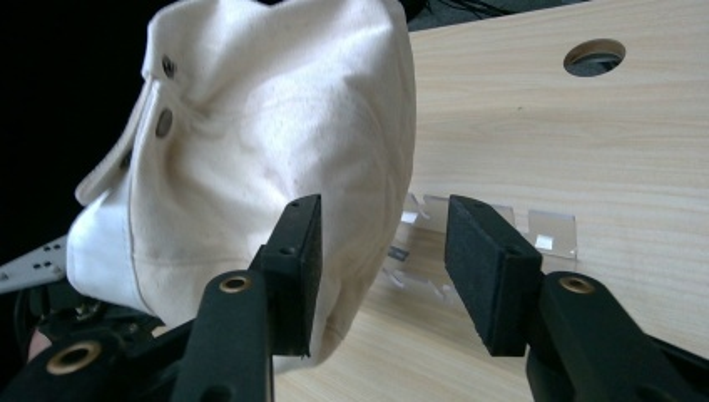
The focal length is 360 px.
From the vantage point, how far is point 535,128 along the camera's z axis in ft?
1.11

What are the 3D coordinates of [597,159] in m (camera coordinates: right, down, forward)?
(0.200, -0.033, 0.296)

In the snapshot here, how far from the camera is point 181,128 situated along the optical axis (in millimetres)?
164

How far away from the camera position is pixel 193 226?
15.8cm

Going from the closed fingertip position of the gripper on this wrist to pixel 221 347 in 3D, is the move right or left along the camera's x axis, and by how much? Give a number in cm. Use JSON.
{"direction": "left", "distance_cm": 2.9}

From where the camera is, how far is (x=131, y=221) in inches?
5.79

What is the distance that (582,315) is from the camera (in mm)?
62

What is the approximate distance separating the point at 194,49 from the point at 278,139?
63mm

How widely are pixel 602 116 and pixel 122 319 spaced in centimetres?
44.3

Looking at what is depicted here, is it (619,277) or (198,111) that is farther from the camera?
(619,277)

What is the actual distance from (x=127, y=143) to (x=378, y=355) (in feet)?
0.81

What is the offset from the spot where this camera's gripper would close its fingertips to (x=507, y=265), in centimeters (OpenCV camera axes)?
(2.2, 0.7, -3.9)

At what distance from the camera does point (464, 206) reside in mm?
95

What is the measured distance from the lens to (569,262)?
10.58 inches

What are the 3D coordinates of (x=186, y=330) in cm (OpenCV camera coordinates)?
(-3.1, 2.4, 6.6)

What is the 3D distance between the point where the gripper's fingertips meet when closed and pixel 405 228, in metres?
0.24

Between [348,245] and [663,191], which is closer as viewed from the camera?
[348,245]

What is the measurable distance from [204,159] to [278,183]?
4.0 cm

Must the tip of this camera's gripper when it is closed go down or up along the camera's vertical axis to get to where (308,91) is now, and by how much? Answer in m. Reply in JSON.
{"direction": "up", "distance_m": 0.053}

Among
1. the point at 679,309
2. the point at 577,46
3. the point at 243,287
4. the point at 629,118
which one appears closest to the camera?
the point at 243,287

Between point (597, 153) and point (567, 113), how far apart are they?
52 mm

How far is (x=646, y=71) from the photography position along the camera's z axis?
31.3 centimetres

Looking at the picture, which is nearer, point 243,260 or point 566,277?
point 566,277

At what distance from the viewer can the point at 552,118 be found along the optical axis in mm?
335

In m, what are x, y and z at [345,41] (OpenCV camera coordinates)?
(-0.004, -0.072, 0.165)

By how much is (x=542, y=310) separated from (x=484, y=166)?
0.29 m

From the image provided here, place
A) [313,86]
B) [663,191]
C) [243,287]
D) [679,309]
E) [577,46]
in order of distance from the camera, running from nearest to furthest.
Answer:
[243,287], [313,86], [679,309], [663,191], [577,46]
